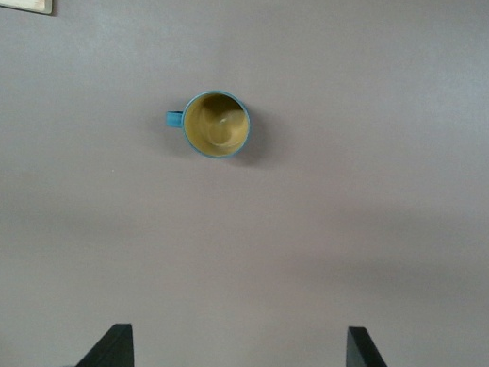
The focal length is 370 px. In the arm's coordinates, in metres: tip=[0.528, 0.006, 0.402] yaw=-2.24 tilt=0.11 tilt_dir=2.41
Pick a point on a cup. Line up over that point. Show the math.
Cup: pixel (213, 120)
Spot straight below the gripper: (259, 182)
Offset right in the image: about -0.065 m
Offset up in the image: about 0.093 m
Image right, in the arm's axes = (cos(yaw), sin(yaw)) = (cos(-2.24), sin(-2.24)) = (-0.620, -0.784)
Image up, in the arm's axes = (-sin(yaw), cos(yaw)) = (0.784, -0.620)
Move = offset right * image right + offset up * image up = -0.065 * (-0.620, -0.784) + 0.093 * (0.784, -0.620) = (0.113, -0.007) m
Target = tip + move = (0.528, 0.006) + (0.113, -0.007) = (0.641, -0.001) m
Distance to move = sqrt(0.113^2 + (-0.007)^2) = 0.113 m
Lined up to begin with (within 0.02 m)? 0.113 >= 0.02, so no
